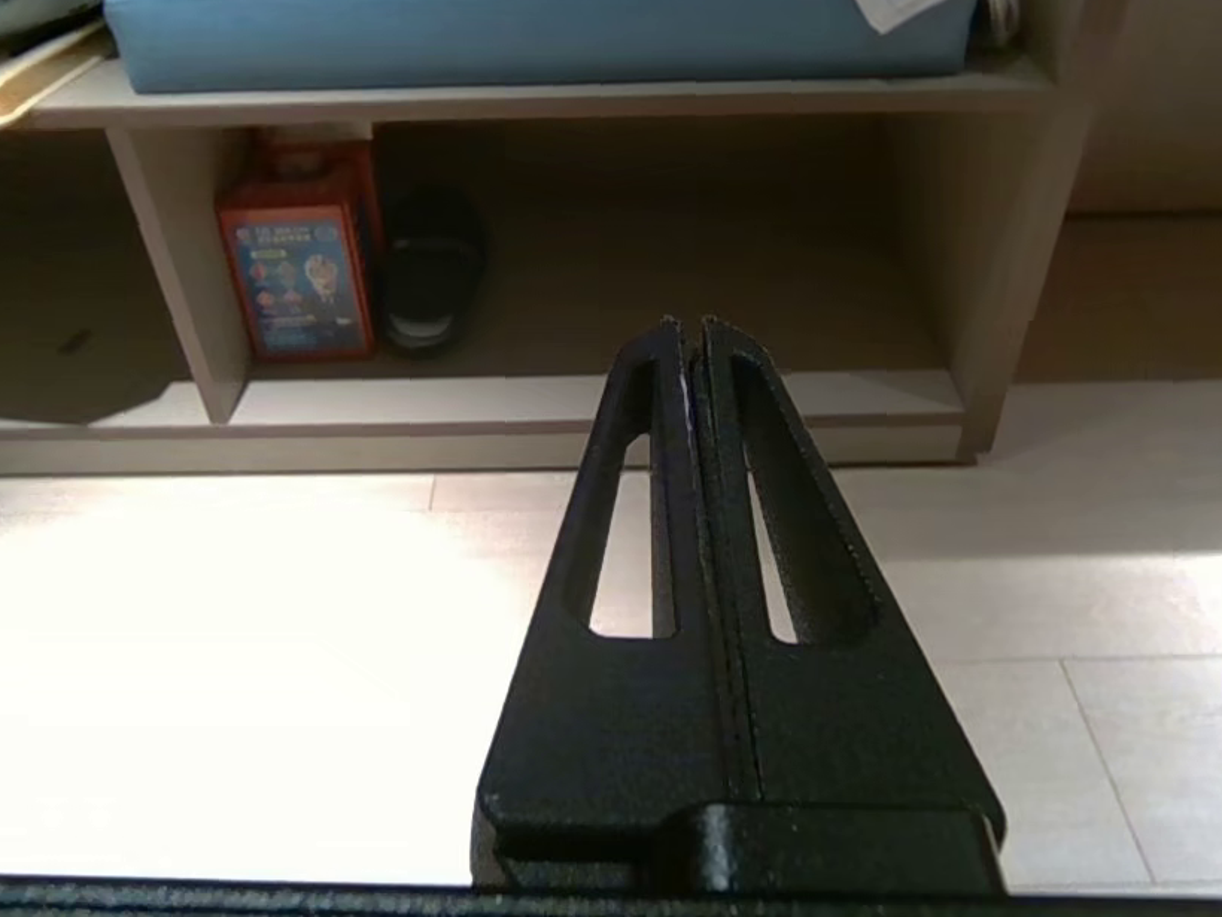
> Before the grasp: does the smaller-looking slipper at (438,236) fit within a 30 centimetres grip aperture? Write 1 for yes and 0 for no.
1
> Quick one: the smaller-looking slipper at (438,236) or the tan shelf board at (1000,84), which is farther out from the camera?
The smaller-looking slipper
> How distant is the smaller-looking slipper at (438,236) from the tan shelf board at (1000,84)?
64.0 centimetres
